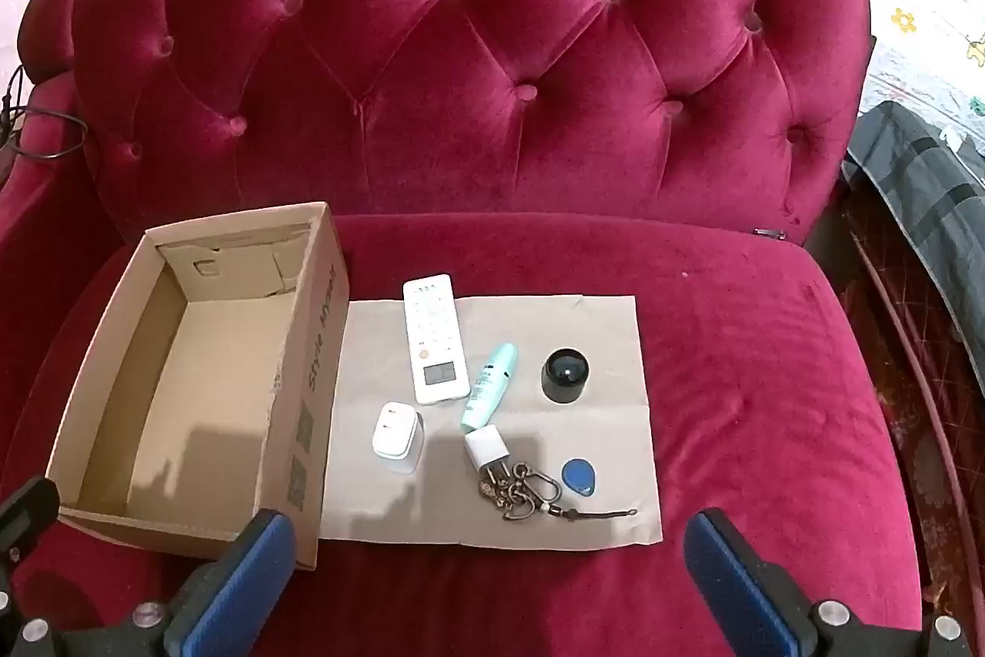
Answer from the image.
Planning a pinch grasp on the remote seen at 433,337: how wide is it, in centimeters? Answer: 4.8 centimeters
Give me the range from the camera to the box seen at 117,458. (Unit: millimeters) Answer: 340 millimeters
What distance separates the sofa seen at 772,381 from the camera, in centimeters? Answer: 43.7 centimeters
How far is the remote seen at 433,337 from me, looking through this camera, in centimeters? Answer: 43.3 centimeters
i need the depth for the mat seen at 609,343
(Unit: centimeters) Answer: 44.5 centimeters
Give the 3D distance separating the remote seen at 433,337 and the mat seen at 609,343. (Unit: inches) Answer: 6.6 inches
